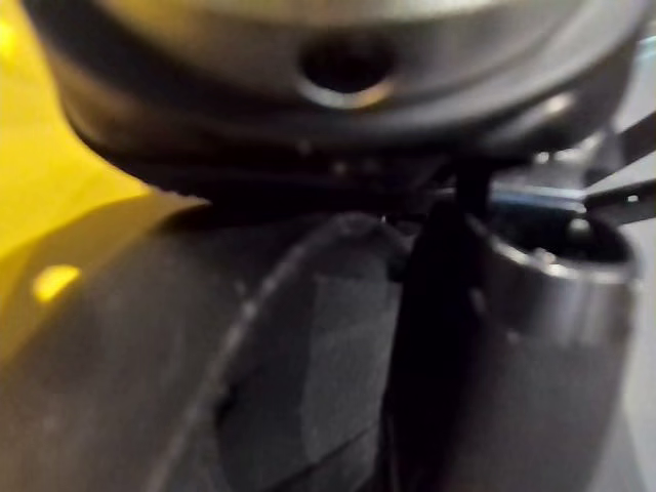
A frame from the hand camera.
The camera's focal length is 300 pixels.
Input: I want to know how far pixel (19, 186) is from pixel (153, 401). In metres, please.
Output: The distance is about 0.064 m.
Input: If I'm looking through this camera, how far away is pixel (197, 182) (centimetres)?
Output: The camera is 6.6 cm from pixel (197, 182).
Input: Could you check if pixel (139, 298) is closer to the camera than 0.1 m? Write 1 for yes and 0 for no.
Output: 1
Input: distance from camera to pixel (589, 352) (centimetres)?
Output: It's about 4.7 cm away.
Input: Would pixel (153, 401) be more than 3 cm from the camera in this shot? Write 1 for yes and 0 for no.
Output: 1
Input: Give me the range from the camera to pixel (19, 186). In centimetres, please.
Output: It's 7.7 cm away.
